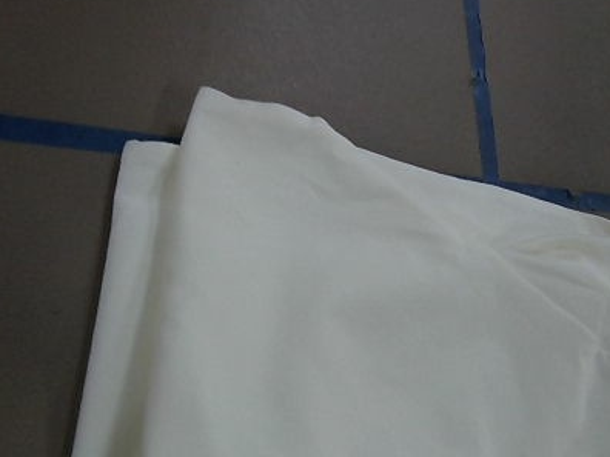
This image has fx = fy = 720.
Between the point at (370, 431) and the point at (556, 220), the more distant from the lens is the point at (556, 220).
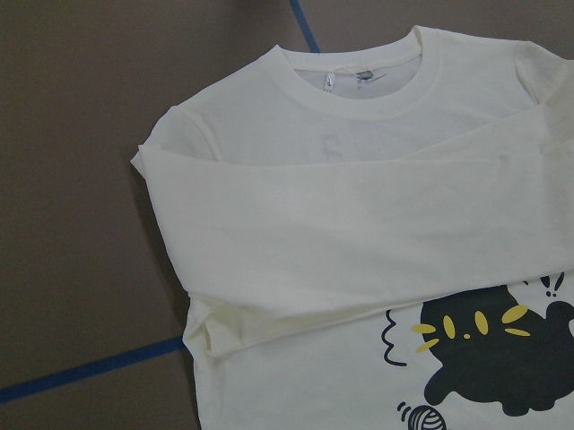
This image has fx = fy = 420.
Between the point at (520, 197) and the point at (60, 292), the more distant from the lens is the point at (520, 197).
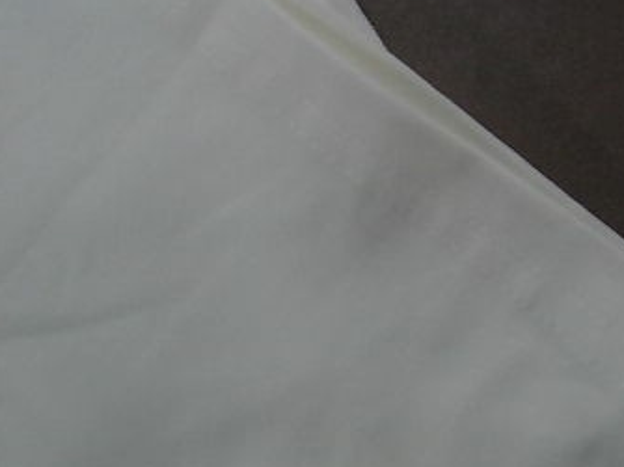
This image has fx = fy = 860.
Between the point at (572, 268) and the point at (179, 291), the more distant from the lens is the point at (179, 291).
